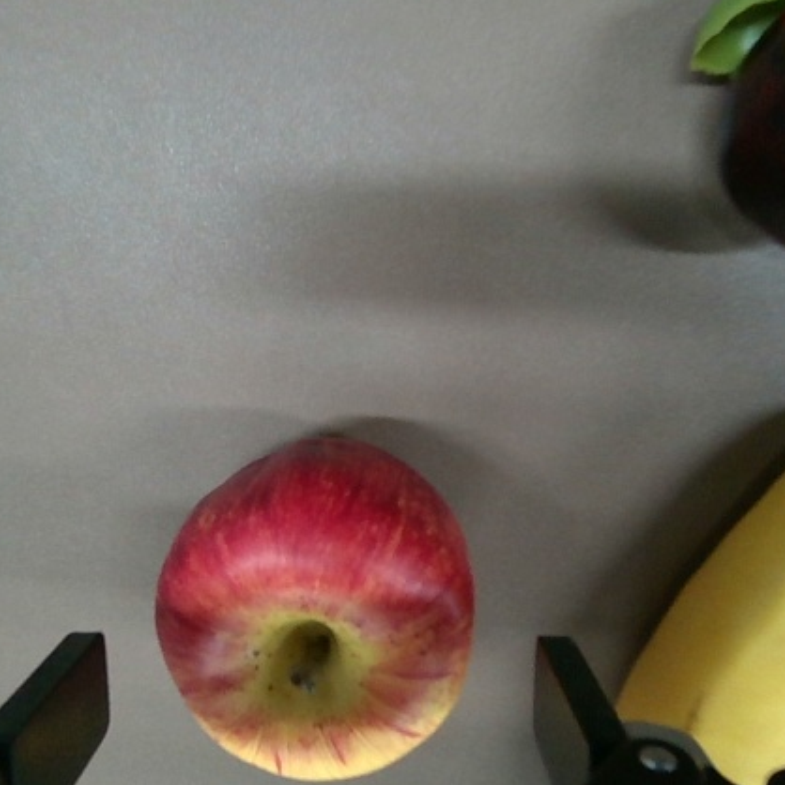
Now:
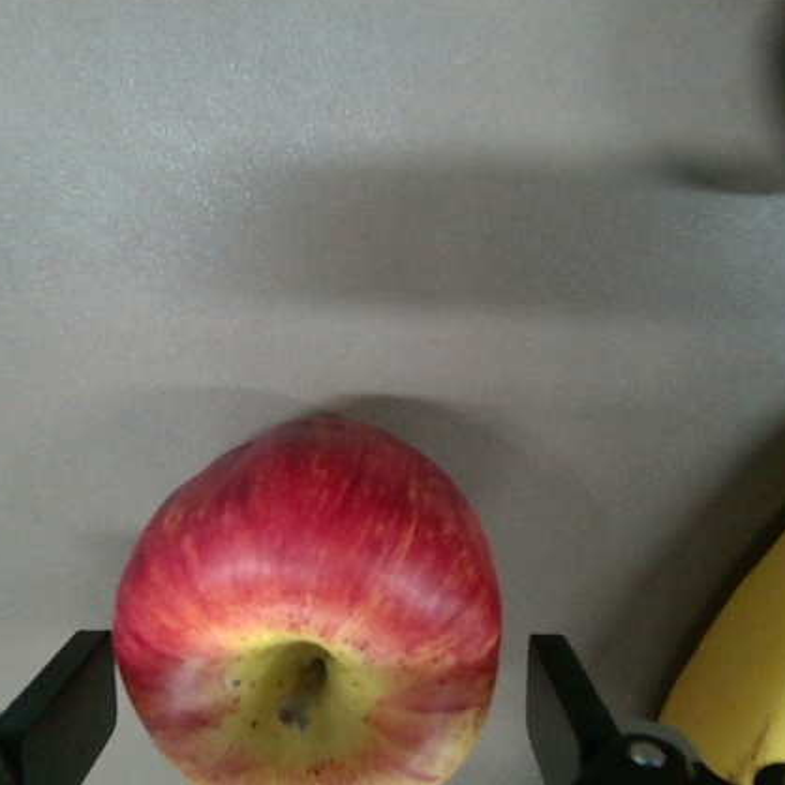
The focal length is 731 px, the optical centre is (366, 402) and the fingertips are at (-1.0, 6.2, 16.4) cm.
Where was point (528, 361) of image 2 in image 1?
[505, 390]
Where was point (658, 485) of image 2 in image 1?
[616, 498]
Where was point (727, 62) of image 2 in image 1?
[671, 144]
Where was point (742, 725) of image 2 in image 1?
[680, 702]
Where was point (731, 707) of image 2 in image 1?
[672, 687]
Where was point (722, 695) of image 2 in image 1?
[666, 677]
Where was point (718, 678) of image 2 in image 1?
[664, 663]
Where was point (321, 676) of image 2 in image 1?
[325, 649]
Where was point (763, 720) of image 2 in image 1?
[696, 698]
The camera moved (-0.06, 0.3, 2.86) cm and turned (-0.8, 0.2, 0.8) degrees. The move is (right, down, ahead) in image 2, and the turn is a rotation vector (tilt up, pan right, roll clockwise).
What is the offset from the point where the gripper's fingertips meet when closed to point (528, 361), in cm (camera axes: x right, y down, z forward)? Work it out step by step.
Match in image 1: (505, 390)
Lens distortion: small
Corrected for the turn = (505, 390) rotated by (0.8, -0.2, -0.8) degrees = (502, 378)
Shift in x = 502 − 528 = -26 px
Pixels from centre = 502 − 366 = 136 px
Depth = (focal length × move right − pixels from centre × move ahead) / shift = (731 × (-0.06) − 136 × 2.86) / (-26) = (-43.86 − 388.96) / (-26) = -432.82 / (-26) = 16.6 cm
Right of the camera = (x − centre x) × depth / focal length = (528 − 366) × 16.6 / 731 = 3.7 cm
Down from the camera = (y − centre y) × depth / focal length = (361 − 402) × 16.6 / 731 = -0.9 cm
From the fingertips = (right, down, depth) − fingertips = (3.7, -0.9, 16.6) − (-1.0, 6.2, 16.4) = (4.7, -7.1, 0.2) cm
Would closing now pinch that exact spot? no
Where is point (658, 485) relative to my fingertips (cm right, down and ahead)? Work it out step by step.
Match in image 1: (616, 498)
Lens distortion: small
Corrected for the turn = (616, 498) rotated by (0.8, -0.2, -0.8) degrees = (614, 484)
Shift in x = 614 − 658 = -44 px
Pixels from centre = 614 − 366 = 248 px
Depth = (focal length × move right − pixels from centre × move ahead) / shift = (731 × (-0.06) − 248 × 2.86) / (-44) = (-43.86 − 709.28) / (-44) = -753.14 / (-44) = 17.1 cm
Right of the camera = (x − centre x) × depth / focal length = (658 − 366) × 17.1 / 731 = 6.8 cm
Down from the camera = (y − centre y) × depth / focal length = (485 − 402) × 17.1 / 731 = 1.9 cm
From the fingertips = (right, down, depth) − fingertips = (6.8, 1.9, 17.1) − (-1.0, 6.2, 16.4) = (7.8, -4.3, 0.7) cm
Would closing now pinch that exact spot? no
